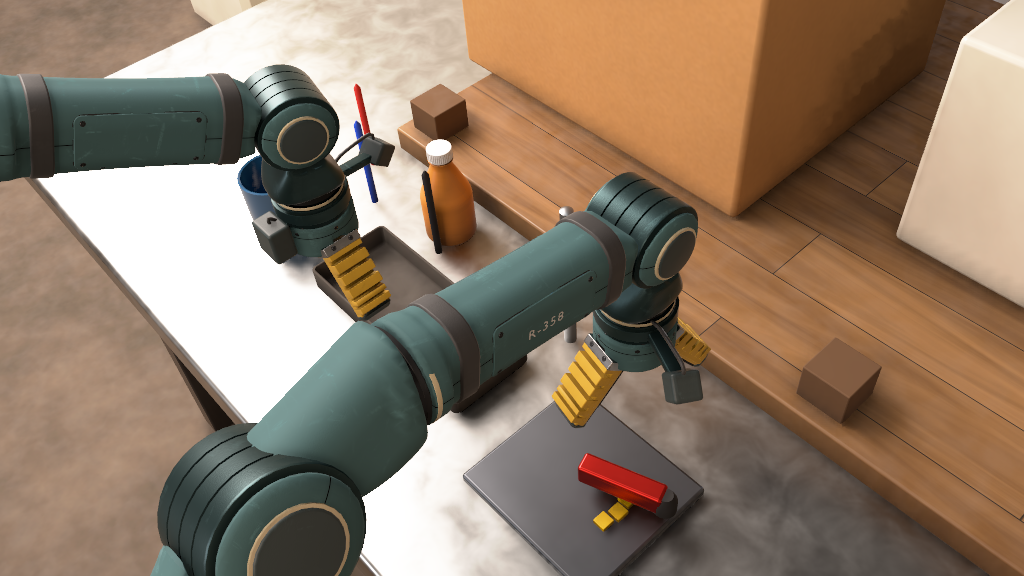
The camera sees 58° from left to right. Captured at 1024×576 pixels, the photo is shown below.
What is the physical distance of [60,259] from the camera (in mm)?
2587

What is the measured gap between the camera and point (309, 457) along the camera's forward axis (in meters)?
0.520

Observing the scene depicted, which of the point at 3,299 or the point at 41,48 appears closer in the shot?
the point at 3,299

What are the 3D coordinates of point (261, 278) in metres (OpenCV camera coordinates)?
(-0.345, -0.013, 1.283)

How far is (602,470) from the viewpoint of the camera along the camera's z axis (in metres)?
0.979

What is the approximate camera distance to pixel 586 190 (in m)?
1.300

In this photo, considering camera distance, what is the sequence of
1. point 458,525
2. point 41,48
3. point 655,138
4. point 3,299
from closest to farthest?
1. point 458,525
2. point 655,138
3. point 3,299
4. point 41,48

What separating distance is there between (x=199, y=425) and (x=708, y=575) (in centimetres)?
153.7

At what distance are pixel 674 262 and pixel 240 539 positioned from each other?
0.355 metres

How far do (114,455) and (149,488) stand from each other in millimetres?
139

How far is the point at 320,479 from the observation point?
0.513m

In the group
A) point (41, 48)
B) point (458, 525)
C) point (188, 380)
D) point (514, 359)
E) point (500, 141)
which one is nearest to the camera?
point (514, 359)

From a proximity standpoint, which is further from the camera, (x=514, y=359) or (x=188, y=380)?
(x=188, y=380)

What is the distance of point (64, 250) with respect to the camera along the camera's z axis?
2.610m

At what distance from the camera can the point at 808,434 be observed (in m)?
1.038

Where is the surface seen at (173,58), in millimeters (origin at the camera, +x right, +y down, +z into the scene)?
(-605, -410, 1666)

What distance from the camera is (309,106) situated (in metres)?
0.740

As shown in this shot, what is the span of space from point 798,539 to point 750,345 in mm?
232

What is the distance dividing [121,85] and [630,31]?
0.693 meters

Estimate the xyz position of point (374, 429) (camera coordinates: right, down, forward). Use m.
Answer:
(-0.080, 0.082, 0.540)

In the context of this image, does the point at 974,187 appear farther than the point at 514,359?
Yes

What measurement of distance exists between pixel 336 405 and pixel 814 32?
0.829 metres

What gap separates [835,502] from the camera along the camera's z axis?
3.282 feet
